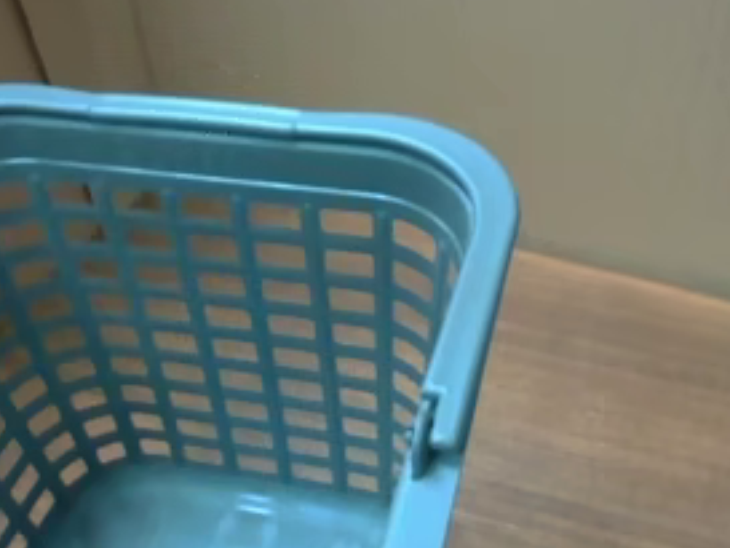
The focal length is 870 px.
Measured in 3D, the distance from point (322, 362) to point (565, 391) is 24.0 centimeters.
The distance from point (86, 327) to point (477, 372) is 28.8 centimeters.
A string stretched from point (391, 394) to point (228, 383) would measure 10.1 centimeters.
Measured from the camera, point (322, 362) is 45.7 centimeters away.
